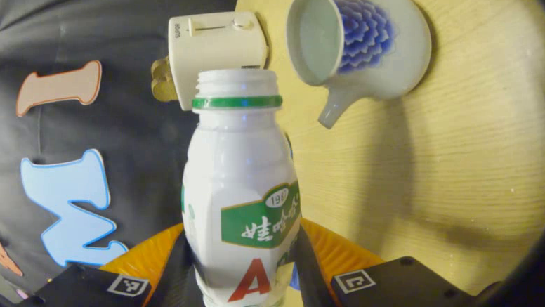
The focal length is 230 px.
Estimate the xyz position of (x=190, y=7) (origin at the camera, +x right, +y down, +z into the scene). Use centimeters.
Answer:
(-22.3, -47.3, 49.1)

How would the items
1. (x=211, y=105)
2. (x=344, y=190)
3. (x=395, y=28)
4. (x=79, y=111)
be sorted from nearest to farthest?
(x=211, y=105) → (x=395, y=28) → (x=344, y=190) → (x=79, y=111)

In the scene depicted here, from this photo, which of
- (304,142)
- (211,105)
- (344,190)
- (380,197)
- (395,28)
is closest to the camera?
(211,105)

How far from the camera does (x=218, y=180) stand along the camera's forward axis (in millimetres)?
86

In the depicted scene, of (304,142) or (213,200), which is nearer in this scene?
(213,200)

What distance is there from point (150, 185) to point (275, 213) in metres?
0.455

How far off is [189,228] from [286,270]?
61mm

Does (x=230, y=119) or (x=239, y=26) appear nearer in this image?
(x=230, y=119)

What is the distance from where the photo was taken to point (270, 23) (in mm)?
330

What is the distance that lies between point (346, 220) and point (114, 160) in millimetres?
481

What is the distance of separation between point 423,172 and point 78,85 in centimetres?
70.1

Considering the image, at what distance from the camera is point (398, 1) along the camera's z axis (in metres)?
0.106

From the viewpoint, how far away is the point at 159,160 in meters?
0.467

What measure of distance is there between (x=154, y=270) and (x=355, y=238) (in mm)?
247

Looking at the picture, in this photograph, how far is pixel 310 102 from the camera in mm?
299

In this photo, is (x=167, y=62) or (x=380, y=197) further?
(x=167, y=62)

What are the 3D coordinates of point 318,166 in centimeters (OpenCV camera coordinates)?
(6.6, 2.1, 32.0)

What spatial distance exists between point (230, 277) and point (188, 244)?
0.033 meters

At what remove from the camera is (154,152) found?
0.464m

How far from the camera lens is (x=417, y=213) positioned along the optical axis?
167mm

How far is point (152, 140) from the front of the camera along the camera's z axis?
0.466 m

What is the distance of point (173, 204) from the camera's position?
0.469 metres

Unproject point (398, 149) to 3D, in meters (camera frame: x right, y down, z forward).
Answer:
(0.114, 0.000, 0.182)
